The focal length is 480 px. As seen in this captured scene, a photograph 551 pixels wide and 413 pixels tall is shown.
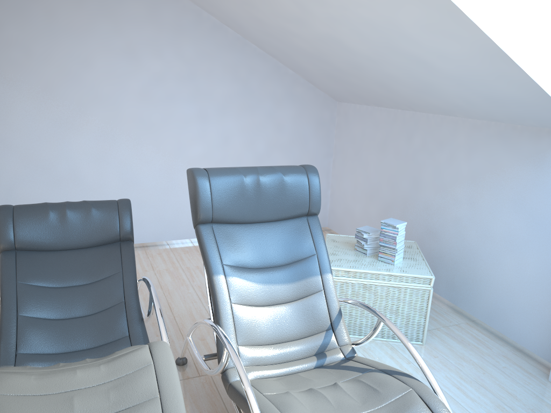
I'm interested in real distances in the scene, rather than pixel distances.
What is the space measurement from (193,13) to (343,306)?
3037 millimetres

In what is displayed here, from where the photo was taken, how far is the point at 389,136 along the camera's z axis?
447 centimetres

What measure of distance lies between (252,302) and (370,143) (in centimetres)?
282

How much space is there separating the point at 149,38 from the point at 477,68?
295 centimetres

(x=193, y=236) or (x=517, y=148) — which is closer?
(x=517, y=148)

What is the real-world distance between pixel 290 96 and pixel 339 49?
152cm

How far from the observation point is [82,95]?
4.29 m

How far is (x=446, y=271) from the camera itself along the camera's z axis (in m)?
3.89

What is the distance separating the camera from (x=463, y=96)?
3.21m

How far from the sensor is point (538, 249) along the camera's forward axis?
10.2ft

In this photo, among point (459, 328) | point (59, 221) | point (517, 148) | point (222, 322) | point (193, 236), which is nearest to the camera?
point (222, 322)

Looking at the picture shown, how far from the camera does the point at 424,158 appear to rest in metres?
4.05

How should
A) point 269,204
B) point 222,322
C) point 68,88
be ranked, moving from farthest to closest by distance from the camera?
point 68,88 → point 269,204 → point 222,322

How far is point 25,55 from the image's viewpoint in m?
4.04

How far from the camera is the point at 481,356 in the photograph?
318 centimetres

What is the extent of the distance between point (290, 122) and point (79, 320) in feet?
10.7

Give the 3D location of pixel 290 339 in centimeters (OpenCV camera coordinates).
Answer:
(8, 68, 242)

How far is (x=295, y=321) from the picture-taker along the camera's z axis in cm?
245

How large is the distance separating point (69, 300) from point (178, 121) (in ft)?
8.27

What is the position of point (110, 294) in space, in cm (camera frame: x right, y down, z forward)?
(-90, 48, 261)

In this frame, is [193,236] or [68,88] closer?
[68,88]

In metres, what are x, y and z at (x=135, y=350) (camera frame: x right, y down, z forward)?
(-0.54, 0.56, 1.85)

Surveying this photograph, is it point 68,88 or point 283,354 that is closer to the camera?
point 283,354
